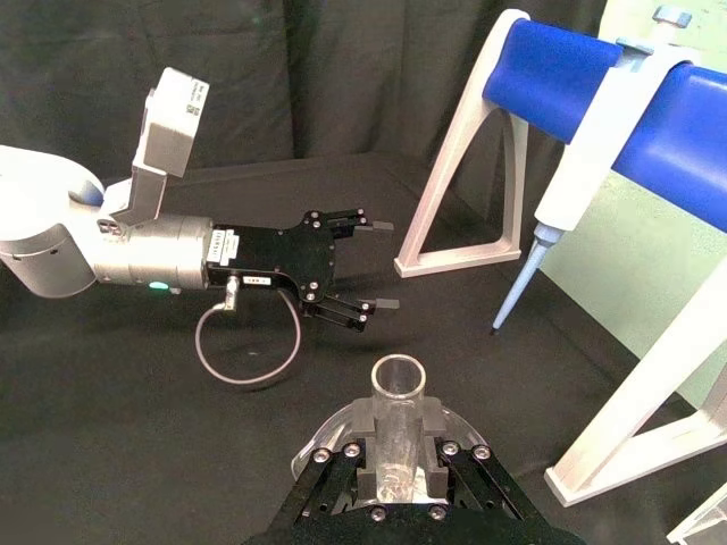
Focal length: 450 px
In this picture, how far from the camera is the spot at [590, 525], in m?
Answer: The camera is 0.313 metres from the spot at [590, 525].
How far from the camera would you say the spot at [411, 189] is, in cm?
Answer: Maybe 71.1 centimetres.
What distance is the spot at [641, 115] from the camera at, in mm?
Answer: 272 millimetres from the camera.
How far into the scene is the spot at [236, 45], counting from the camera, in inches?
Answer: Estimated at 24.6 inches.
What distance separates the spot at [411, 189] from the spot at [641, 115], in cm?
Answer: Roughly 45.0 centimetres in a straight line.
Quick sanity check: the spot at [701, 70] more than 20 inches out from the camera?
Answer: no
